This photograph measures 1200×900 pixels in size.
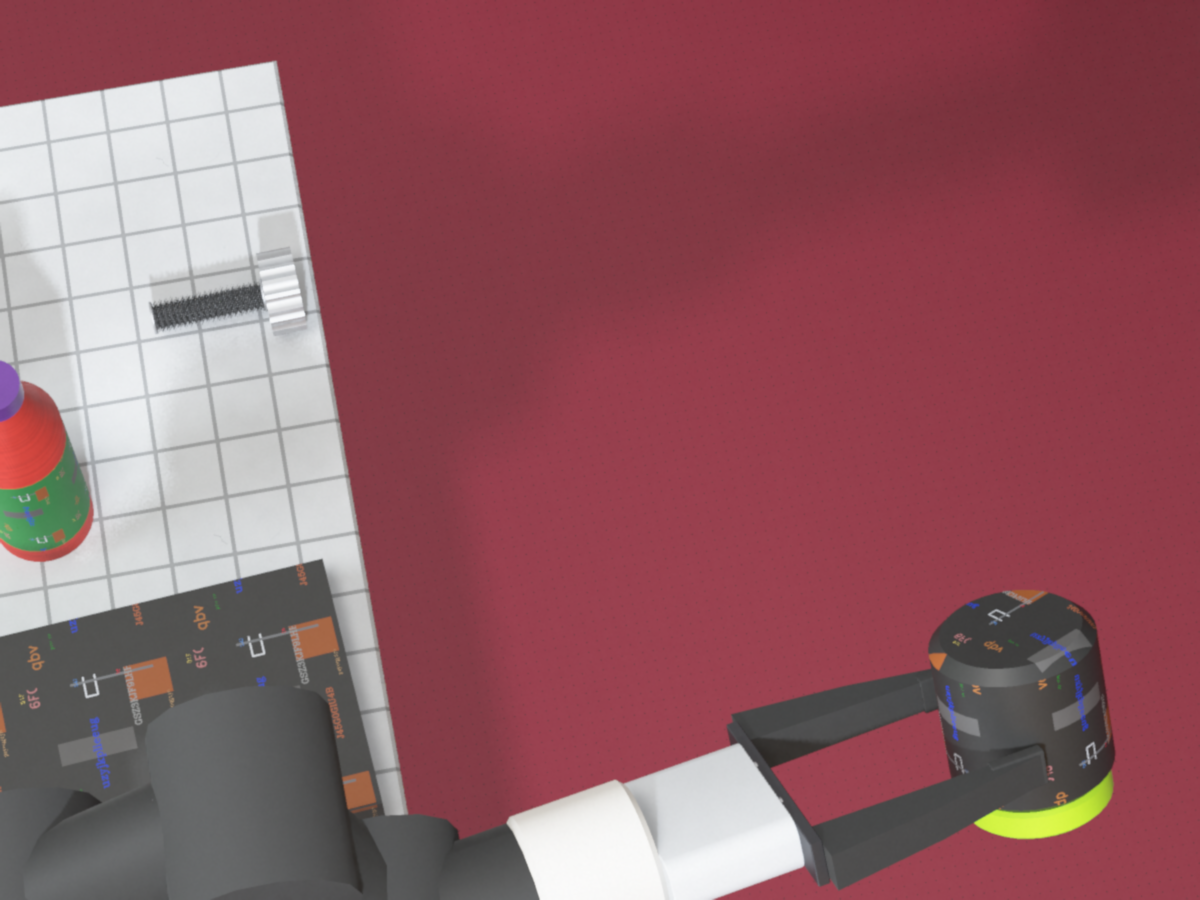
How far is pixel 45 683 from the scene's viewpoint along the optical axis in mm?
1730

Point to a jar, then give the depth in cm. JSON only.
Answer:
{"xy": [1025, 700], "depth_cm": 147.7}

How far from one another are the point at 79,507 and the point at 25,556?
0.05 meters

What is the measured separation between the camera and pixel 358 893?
55.84 inches

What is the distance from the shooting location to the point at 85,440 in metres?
1.81

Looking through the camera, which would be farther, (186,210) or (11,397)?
(186,210)

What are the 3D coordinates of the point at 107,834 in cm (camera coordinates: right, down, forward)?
(-22.0, 17.1, 143.8)

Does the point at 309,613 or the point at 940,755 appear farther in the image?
the point at 940,755

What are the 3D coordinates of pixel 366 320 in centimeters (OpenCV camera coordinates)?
(-19.4, -10.8, 268.4)

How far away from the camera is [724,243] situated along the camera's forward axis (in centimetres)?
271.2

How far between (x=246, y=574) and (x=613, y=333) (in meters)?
0.94

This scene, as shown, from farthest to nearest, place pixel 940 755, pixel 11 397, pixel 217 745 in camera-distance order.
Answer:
pixel 940 755 > pixel 11 397 > pixel 217 745

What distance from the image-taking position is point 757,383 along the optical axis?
2657mm

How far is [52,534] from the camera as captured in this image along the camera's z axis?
1.76 metres

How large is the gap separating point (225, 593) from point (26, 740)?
13.2 centimetres

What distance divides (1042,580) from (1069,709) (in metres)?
1.10

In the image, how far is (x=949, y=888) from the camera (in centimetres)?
247.5

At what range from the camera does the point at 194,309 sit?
1817 mm
